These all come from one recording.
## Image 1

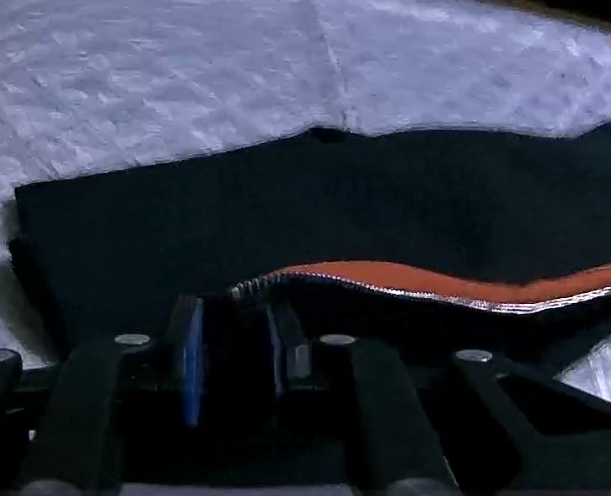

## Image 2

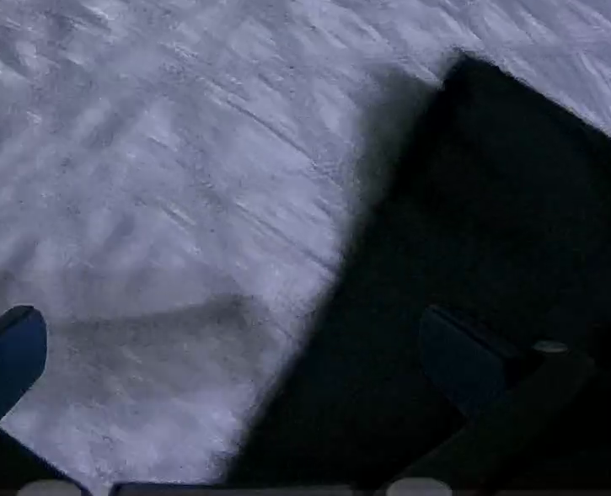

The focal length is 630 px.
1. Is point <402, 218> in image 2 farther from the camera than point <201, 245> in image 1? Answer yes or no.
No.
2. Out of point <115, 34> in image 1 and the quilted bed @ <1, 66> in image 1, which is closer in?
The quilted bed @ <1, 66> in image 1.
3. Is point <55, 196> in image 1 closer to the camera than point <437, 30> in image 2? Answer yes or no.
No.
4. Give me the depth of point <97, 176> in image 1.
375 mm.
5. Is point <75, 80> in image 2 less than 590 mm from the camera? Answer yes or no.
Yes.
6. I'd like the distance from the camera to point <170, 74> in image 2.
251 mm.
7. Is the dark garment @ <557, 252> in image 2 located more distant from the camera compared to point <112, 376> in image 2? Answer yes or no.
Yes.
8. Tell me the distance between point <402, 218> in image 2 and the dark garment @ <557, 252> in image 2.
69 mm.
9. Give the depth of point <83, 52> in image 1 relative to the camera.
505 mm.
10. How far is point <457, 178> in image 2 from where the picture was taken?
251 mm.
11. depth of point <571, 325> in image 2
241 mm.
